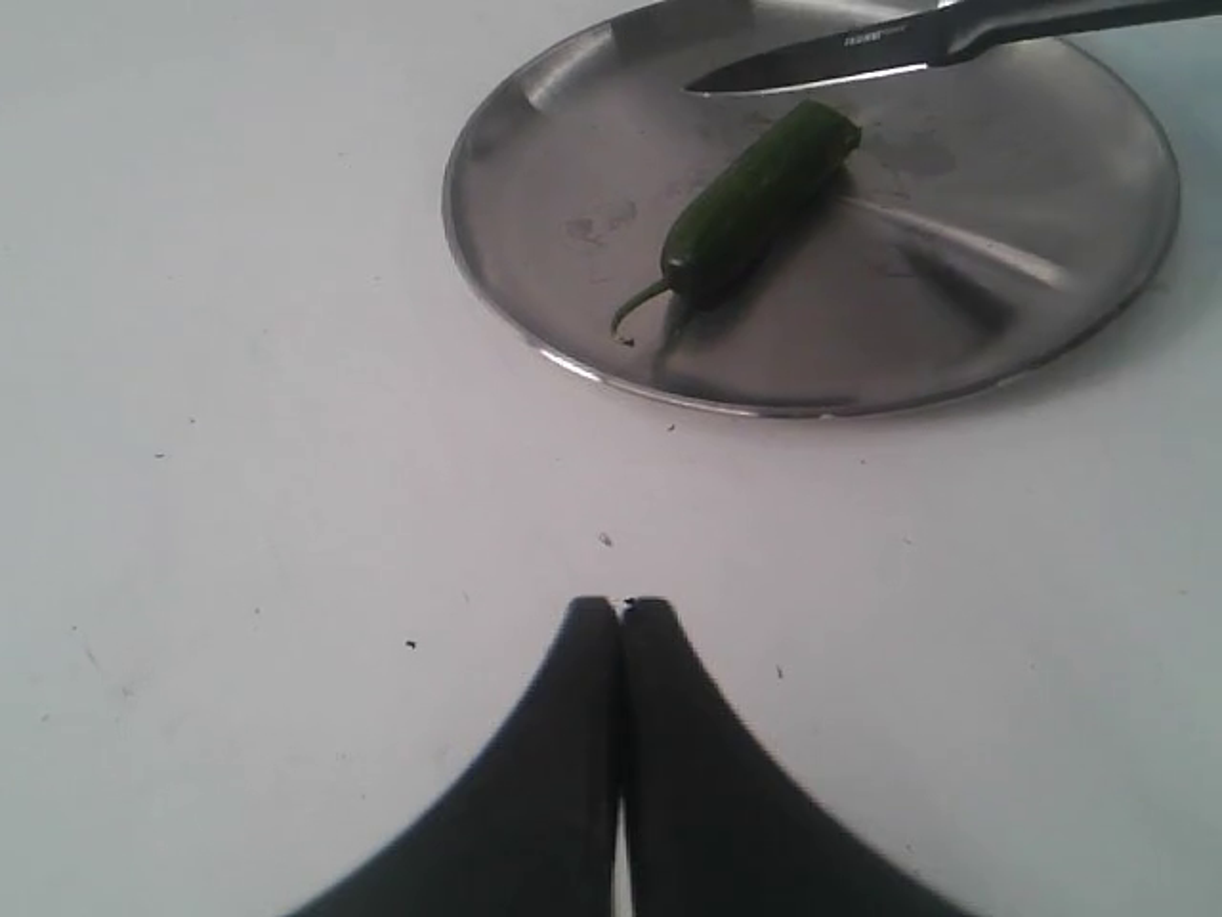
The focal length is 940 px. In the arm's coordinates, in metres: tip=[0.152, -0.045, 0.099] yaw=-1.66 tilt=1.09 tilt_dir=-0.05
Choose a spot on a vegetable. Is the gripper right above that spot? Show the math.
Vegetable: pixel (728, 228)
Where the gripper would land: (653, 906)
Gap right in the image: about 0.033 m
Gap up in the image: about 0.206 m
Image right, in the arm's axes = (cos(yaw), sin(yaw)) = (cos(-1.66), sin(-1.66)) = (-0.089, -0.996)
Image up, in the arm's axes = (-sin(yaw), cos(yaw)) = (0.996, -0.089)
Move = gap right * image right + gap up * image up = 0.033 * (-0.089, -0.996) + 0.206 * (0.996, -0.089) = (0.202, -0.051) m
Target = tip + move = (0.152, -0.045) + (0.202, -0.051) = (0.354, -0.096) m
Length of the move = sqrt(0.202^2 + (-0.051)^2) = 0.208 m
Lined up (within 0.02 m)? 0.208 >= 0.02, so no
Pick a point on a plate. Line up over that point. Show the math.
Plate: pixel (999, 214)
Where the gripper would land: (653, 906)
Gap right in the image: about 0.131 m
Gap up in the image: about 0.227 m
Image right, in the arm's axes = (cos(yaw), sin(yaw)) = (cos(-1.66), sin(-1.66)) = (-0.089, -0.996)
Image up, in the arm's axes = (-sin(yaw), cos(yaw)) = (0.996, -0.089)
Move = gap right * image right + gap up * image up = 0.131 * (-0.089, -0.996) + 0.227 * (0.996, -0.089) = (0.214, -0.151) m
Target = tip + move = (0.152, -0.045) + (0.214, -0.151) = (0.366, -0.196) m
Length of the move = sqrt(0.214^2 + (-0.151)^2) = 0.262 m
Lined up already (within 0.02 m)? 0.262 >= 0.02, so no
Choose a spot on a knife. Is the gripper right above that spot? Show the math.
Knife: pixel (875, 56)
Where the gripper would land: (653, 906)
Gap right in the image: about 0.094 m
Gap up in the image: about 0.291 m
Image right, in the arm's axes = (cos(yaw), sin(yaw)) = (cos(-1.66), sin(-1.66)) = (-0.089, -0.996)
Image up, in the arm's axes = (-sin(yaw), cos(yaw)) = (0.996, -0.089)
Move = gap right * image right + gap up * image up = 0.094 * (-0.089, -0.996) + 0.291 * (0.996, -0.089) = (0.281, -0.120) m
Target = tip + move = (0.152, -0.045) + (0.281, -0.120) = (0.433, -0.165) m
Length of the move = sqrt(0.281^2 + (-0.120)^2) = 0.306 m
Lined up (within 0.02 m)? 0.306 >= 0.02, so no
